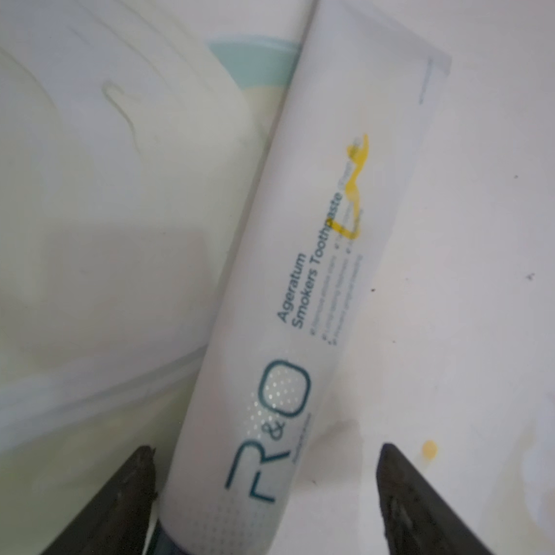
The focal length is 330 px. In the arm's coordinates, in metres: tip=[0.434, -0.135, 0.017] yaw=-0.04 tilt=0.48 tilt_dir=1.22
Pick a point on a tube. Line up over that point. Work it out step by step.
Tube: at (318, 252)
Where the gripper would land: (272, 460)
Error right in the picture ≈ 0.012 m
Error up in the picture ≈ 0.060 m
Picture right, in the arm's axes = (cos(yaw), sin(yaw)) = (cos(-0.04), sin(-0.04)) = (0.999, -0.040)
Picture up, in the arm's axes = (-sin(yaw), cos(yaw)) = (0.040, 0.999)
Move = error right * picture right + error up * picture up = 0.012 * (0.999, -0.040) + 0.060 * (0.040, 0.999) = (0.014, 0.059) m
New position = tip + move = (0.434, -0.135) + (0.014, 0.059) = (0.448, -0.076) m
Distance to move = sqrt(0.014^2 + 0.059^2) = 0.061 m
Lined up before moving (within 0.02 m)? 0.061 >= 0.02, so no
